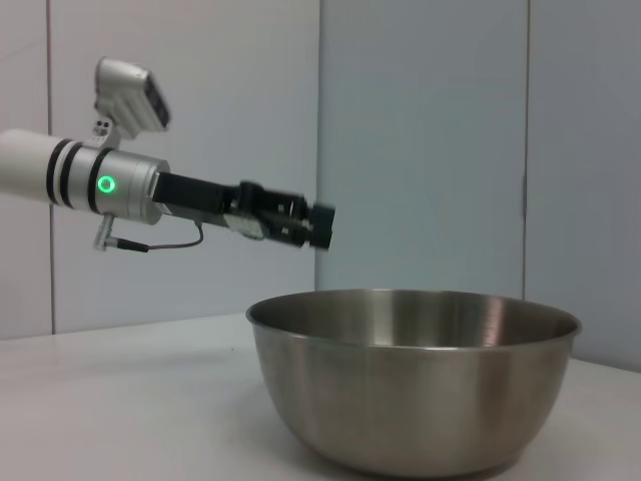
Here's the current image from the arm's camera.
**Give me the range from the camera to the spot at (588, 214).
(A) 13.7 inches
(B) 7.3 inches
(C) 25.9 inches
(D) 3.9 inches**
(C)

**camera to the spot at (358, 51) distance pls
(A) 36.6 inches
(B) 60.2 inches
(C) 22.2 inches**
(A)

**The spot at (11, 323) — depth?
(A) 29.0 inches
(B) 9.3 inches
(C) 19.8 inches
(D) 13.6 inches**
(A)

